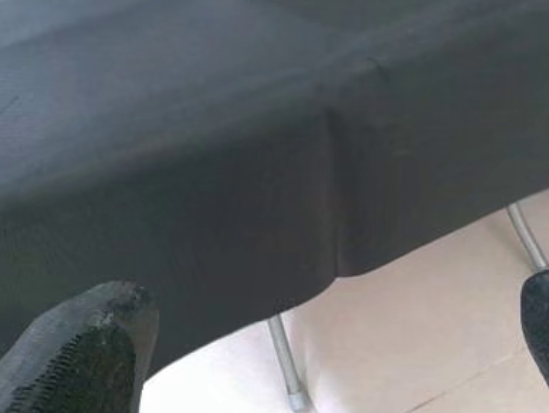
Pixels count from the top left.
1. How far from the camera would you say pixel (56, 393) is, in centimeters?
6.9
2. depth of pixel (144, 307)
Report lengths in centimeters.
9.5
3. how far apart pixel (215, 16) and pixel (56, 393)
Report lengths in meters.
0.268
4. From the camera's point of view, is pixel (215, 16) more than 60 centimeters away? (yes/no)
no
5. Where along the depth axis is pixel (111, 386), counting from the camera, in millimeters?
80
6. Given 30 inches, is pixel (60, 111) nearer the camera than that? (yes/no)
yes
